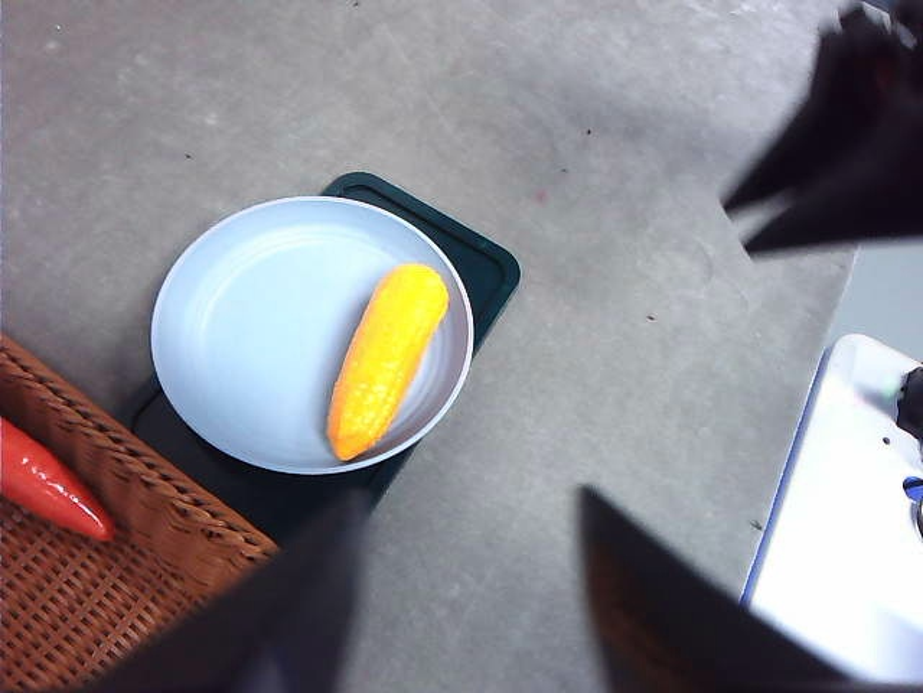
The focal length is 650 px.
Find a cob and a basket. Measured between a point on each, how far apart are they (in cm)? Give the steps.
Cob: at (387, 357), depth ~ 42.4 cm
Basket: at (103, 578), depth ~ 36.2 cm
Gap in the image plane ~ 19.1 cm
Depth gap = 42.4 - 36.2 = 6.2 cm
Distance = sqrt(gap in the image plane**2 + depth gap**2) = sqrt(19.1**2 + 6.2**2) = 20.1 cm
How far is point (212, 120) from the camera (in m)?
0.528
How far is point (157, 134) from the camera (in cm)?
51.4
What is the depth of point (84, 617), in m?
0.349
